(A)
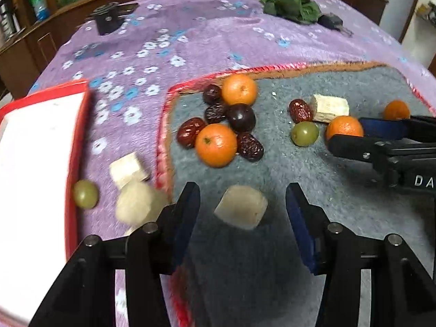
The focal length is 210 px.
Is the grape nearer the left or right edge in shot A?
left
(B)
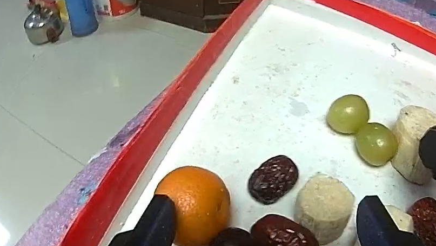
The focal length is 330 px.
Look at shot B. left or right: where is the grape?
right
